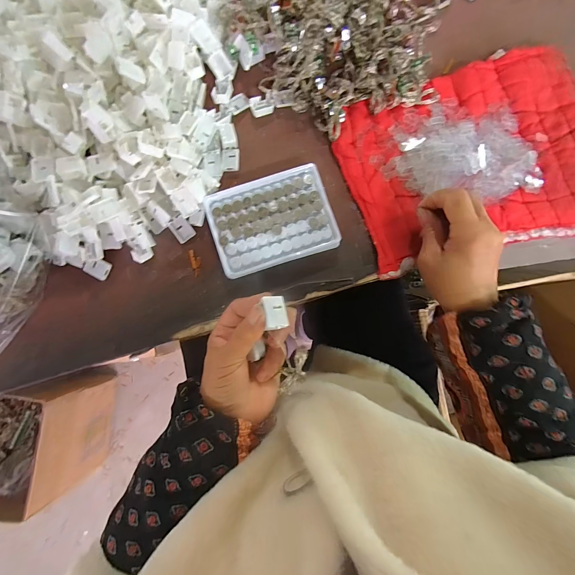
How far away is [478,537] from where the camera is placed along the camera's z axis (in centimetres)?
16.1

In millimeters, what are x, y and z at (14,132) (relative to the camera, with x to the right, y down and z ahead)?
(-284, -161, 308)

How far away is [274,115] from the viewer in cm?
36.1

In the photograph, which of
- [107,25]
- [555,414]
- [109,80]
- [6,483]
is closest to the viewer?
[555,414]

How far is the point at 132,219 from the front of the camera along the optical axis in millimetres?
327

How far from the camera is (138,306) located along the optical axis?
1.114 ft

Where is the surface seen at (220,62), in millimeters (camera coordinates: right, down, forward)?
(-77, -257, 340)

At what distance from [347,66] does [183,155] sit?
0.735ft

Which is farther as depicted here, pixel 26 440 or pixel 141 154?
pixel 26 440

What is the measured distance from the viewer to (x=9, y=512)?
2.310ft

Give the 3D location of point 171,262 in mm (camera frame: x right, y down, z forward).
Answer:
(-134, -29, 344)

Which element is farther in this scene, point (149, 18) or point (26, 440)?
point (26, 440)

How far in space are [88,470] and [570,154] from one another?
4.263 feet

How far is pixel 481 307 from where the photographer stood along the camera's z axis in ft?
0.906

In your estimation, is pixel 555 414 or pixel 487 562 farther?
pixel 555 414

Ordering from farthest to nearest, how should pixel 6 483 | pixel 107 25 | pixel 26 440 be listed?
pixel 26 440, pixel 6 483, pixel 107 25

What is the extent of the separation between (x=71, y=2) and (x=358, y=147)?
1.102ft

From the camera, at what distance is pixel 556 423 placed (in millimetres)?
266

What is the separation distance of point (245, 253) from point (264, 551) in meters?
0.247

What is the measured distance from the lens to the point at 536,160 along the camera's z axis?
347 mm

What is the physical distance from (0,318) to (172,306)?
0.588 feet

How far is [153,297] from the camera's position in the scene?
340 millimetres

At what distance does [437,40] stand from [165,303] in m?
0.465
